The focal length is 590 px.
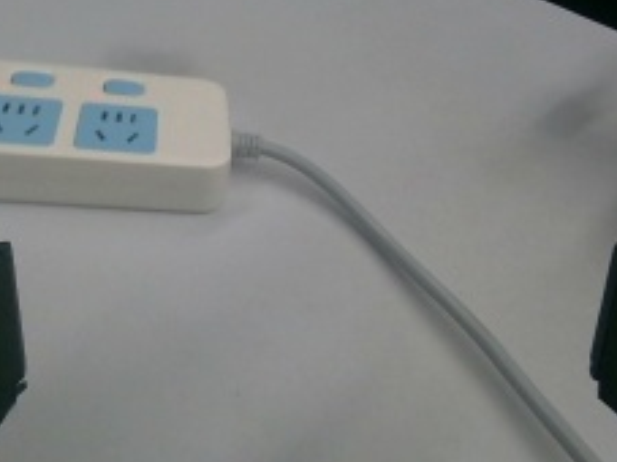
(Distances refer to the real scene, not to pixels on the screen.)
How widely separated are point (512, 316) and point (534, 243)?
0.185 feet

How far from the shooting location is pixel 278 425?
209 millimetres

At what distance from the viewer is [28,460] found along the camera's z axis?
0.586 feet

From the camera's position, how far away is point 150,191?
0.827 ft

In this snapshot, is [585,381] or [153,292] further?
[585,381]

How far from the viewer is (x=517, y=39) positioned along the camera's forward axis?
0.48 metres

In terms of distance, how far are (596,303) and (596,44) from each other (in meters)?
0.30

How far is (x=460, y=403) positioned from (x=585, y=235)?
5.63 inches

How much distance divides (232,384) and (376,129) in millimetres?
192

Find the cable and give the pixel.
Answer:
(438, 292)

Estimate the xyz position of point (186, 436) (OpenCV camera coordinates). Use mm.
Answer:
(-42, 69, 197)

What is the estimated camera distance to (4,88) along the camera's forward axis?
0.834ft

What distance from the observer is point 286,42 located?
0.40m

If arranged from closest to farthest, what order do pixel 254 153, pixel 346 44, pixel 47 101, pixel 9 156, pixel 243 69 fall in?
pixel 9 156, pixel 47 101, pixel 254 153, pixel 243 69, pixel 346 44

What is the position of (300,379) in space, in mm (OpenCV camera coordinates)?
(-4, 56, 223)

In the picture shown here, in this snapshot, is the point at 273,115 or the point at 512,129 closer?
the point at 273,115

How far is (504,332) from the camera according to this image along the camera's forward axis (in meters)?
0.26

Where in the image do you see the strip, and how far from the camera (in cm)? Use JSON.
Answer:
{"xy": [25, 131], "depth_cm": 23.8}

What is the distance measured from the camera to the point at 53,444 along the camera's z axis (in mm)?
184
